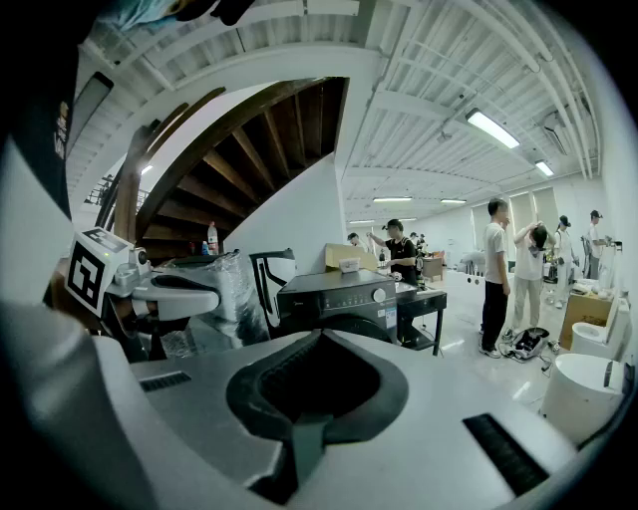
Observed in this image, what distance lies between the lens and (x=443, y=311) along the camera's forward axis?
114.1 cm

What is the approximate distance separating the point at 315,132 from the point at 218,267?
1.733m

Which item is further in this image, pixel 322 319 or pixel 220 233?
pixel 220 233

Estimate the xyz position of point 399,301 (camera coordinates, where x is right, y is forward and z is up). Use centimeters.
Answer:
(64.2, 116.0, -37.2)

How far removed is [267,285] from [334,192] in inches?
62.02

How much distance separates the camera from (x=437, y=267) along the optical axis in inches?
160.77

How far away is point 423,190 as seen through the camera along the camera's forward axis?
3859 mm

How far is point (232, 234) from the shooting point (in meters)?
1.966

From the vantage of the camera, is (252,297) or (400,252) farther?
(400,252)

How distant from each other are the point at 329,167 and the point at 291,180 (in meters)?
0.610

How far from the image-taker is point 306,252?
6.867 ft

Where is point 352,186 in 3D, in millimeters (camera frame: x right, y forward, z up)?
(759, 3610, 1802)

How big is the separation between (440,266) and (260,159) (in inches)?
209.02

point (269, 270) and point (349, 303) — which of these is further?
point (269, 270)

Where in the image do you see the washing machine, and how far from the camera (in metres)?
(341, 299), 0.688 metres

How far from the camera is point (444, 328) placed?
1820 millimetres

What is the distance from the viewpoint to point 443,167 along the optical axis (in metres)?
2.515

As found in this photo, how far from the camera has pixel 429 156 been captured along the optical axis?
219.7 cm
